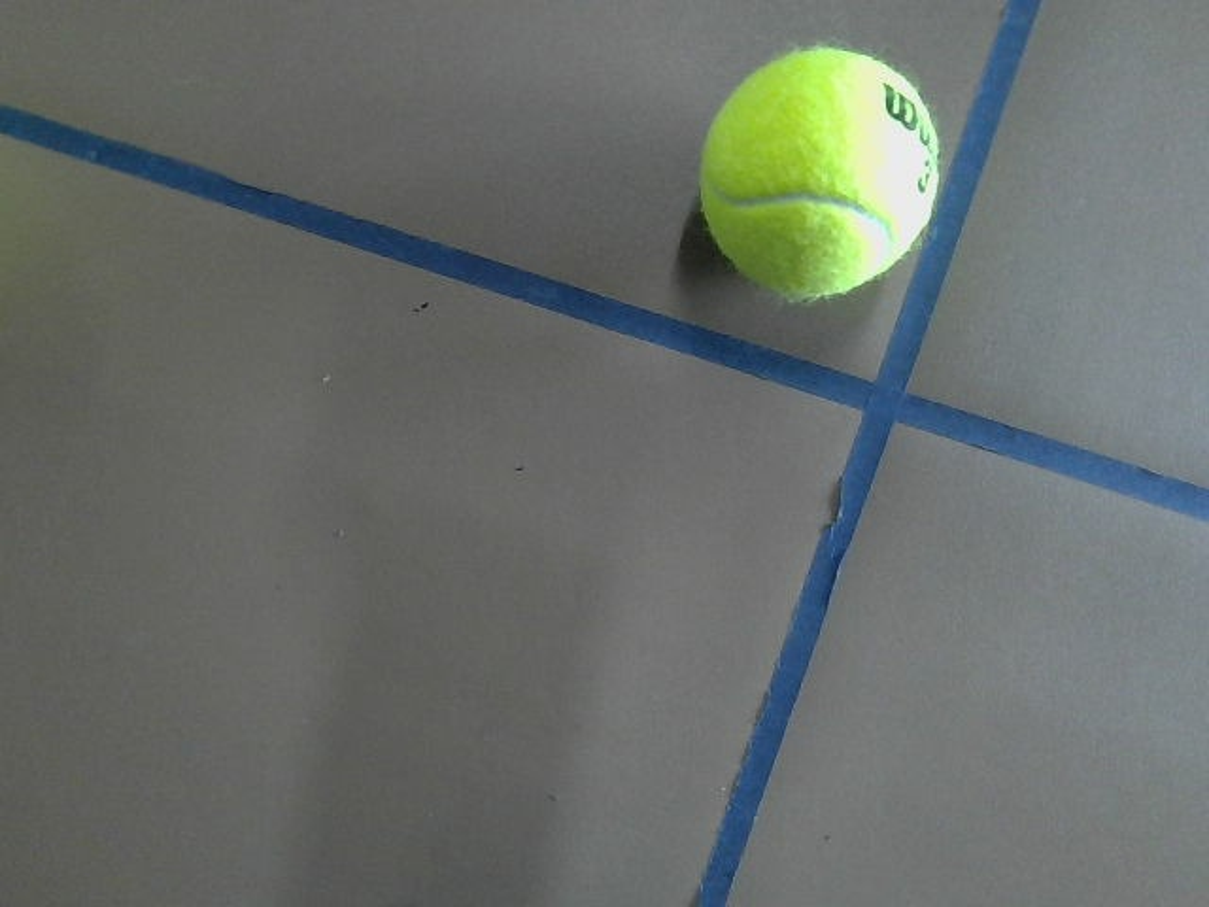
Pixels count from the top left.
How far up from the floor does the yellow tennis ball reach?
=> I'd say 64 mm.
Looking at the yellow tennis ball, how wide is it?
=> Around 65 mm, I'd say.
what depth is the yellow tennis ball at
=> It's 230 mm away.
